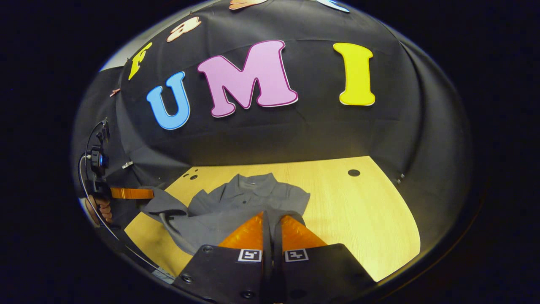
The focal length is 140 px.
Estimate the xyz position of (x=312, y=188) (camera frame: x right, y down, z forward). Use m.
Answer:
(0.155, 0.136, 0.470)

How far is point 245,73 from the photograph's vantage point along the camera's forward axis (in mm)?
342

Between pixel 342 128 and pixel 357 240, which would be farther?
pixel 342 128

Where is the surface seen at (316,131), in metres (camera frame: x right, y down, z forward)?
(0.184, -0.109, 0.513)

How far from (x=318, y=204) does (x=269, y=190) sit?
19.5cm

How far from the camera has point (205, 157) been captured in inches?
26.83

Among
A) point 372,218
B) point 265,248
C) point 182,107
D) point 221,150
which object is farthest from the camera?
point 221,150

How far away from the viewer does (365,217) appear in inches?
10.96

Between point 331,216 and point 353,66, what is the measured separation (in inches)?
21.25

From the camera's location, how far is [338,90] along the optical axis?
36.6cm

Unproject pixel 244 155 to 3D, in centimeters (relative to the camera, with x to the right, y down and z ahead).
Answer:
(-12.8, -0.2, 65.1)

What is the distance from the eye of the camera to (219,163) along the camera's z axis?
2.325 feet

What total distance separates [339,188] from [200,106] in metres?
0.644

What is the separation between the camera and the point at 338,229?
0.273 metres

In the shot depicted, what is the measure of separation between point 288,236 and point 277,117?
0.455 metres

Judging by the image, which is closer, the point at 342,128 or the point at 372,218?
the point at 372,218

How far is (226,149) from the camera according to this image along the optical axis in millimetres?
628

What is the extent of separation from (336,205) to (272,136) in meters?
0.385

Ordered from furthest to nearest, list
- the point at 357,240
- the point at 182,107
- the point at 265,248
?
the point at 182,107 > the point at 357,240 > the point at 265,248

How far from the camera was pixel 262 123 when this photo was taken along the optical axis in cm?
51.1

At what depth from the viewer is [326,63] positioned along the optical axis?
0.956 ft

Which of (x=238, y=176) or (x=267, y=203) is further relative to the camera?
(x=238, y=176)

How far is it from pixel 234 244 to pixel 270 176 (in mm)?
490
